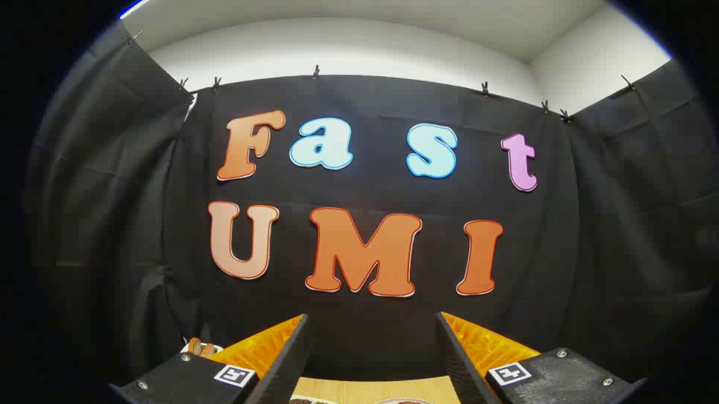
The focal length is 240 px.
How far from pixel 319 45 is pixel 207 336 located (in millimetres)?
2061

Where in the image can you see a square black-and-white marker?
[234,375]

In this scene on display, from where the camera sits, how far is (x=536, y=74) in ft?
4.593

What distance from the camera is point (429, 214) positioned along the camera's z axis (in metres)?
0.788

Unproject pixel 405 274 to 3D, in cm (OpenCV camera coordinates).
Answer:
(14.8, 27.4, 75.3)

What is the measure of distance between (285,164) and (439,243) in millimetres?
626

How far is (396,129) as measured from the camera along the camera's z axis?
849mm

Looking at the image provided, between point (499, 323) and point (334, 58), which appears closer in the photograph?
point (499, 323)

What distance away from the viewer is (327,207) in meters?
0.801

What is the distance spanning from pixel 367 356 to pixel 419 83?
1.250 m

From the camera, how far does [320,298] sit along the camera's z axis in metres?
0.746

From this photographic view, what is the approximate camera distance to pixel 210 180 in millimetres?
847

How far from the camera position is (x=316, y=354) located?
27.66 inches

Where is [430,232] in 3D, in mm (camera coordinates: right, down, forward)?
(235, 116, 777)

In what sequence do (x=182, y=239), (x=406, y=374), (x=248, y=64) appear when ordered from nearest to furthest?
(x=406, y=374), (x=182, y=239), (x=248, y=64)

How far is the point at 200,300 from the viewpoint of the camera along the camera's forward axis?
30.98 inches

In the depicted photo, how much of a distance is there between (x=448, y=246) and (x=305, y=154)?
621 mm

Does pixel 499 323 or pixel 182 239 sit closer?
pixel 499 323
